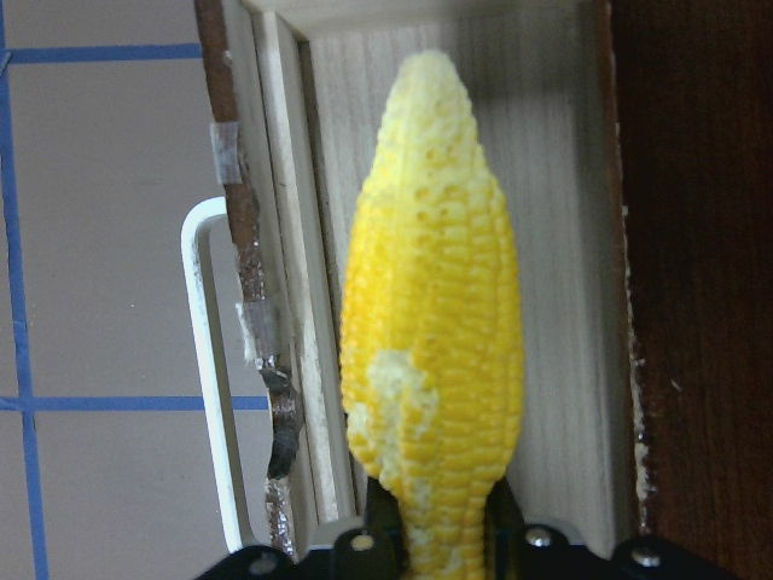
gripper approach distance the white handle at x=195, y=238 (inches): 3.3
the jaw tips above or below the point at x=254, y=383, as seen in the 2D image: below
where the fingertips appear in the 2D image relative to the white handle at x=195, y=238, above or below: below
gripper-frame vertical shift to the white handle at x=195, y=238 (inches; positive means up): 2.8
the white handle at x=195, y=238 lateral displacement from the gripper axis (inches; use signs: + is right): -3.7
